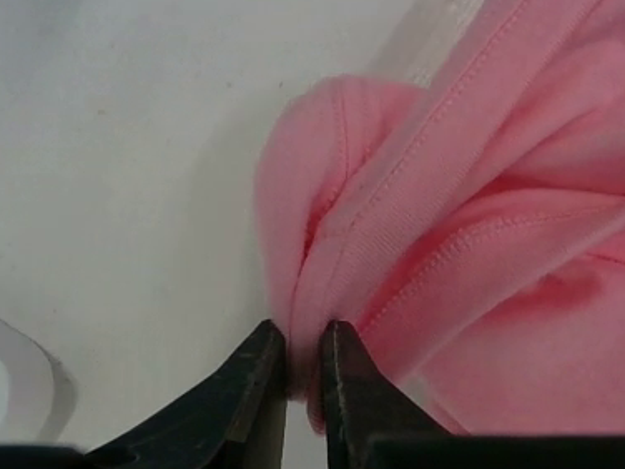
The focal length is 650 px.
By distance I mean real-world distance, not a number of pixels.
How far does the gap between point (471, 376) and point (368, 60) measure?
101 mm

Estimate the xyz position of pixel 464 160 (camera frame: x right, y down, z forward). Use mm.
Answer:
(36, -17, 152)

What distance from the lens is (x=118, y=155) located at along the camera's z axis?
216mm

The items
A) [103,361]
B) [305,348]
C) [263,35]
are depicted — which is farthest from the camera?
[103,361]

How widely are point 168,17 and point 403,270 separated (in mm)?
114

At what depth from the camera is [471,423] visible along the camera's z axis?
6.25 inches

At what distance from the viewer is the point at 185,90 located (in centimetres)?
21.1

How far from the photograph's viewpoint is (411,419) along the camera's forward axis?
0.087 meters

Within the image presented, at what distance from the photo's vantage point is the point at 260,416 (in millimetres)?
102

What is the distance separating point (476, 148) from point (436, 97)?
0.015 m

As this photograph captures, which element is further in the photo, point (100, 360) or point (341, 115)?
point (100, 360)

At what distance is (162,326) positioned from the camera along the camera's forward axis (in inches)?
8.72

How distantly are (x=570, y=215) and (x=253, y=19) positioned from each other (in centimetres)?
11.4

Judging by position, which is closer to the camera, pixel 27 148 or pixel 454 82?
pixel 454 82

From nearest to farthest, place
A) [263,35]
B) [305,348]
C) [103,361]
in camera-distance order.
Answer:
[305,348], [263,35], [103,361]

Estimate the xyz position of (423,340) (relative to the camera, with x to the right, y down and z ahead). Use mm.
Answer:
(27, 26, 155)

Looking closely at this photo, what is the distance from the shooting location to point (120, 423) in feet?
0.748

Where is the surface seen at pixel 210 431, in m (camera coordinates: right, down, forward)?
(-0.013, 0.026, 0.084)

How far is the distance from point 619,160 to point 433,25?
0.074m

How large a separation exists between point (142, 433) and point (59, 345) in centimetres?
15.8

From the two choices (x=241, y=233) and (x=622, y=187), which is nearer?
(x=622, y=187)

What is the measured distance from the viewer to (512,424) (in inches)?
6.02

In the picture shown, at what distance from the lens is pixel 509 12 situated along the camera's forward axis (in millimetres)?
151
